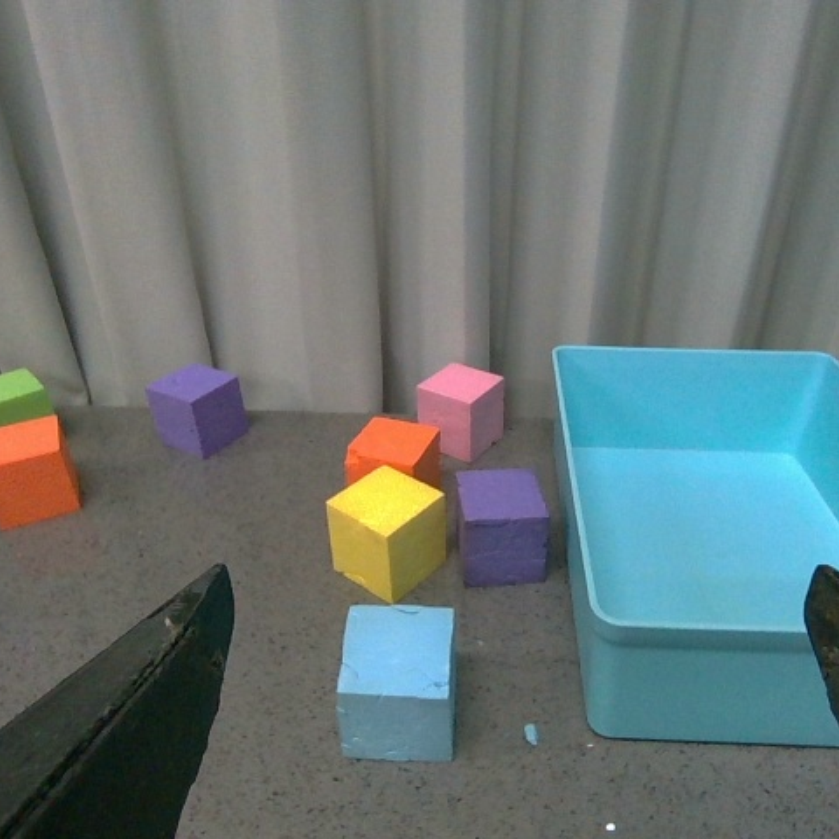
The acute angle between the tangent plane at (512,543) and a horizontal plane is 89°.
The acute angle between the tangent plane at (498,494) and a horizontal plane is 2°.
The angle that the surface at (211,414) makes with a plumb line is 2°.
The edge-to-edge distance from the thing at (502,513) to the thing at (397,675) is 3 in.
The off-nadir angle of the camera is 60°.
